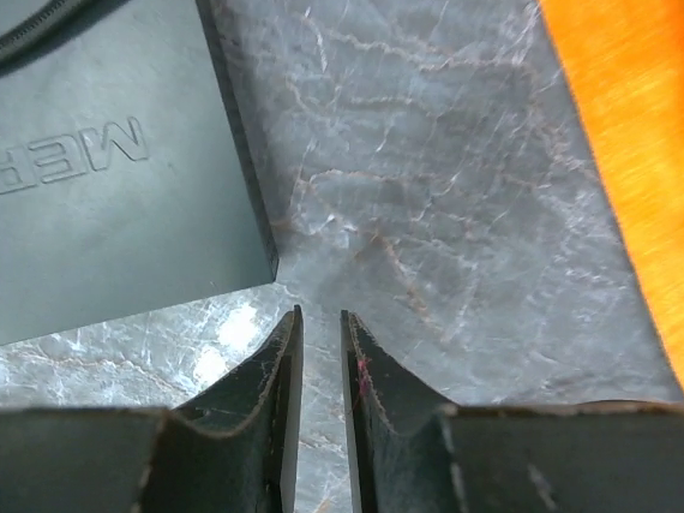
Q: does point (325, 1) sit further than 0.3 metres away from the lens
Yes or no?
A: No
